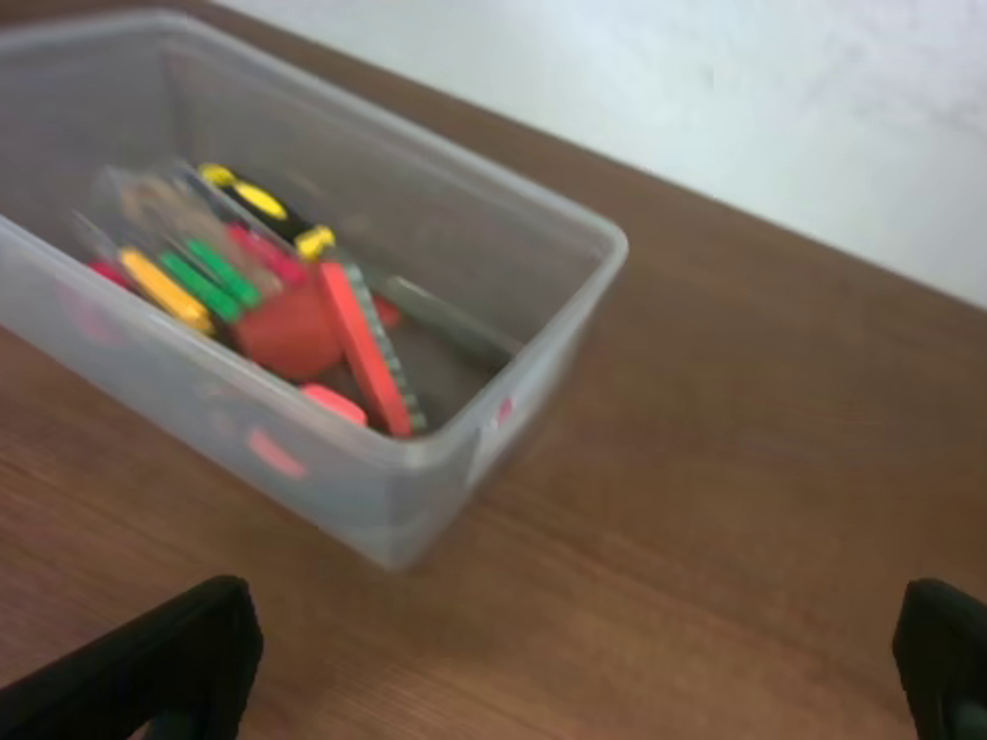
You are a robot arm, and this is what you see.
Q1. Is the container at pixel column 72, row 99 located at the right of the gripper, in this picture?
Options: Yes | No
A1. No

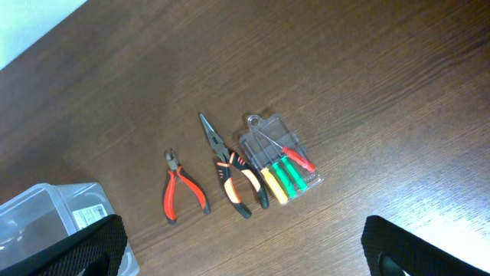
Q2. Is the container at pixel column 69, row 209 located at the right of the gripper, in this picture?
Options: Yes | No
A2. No

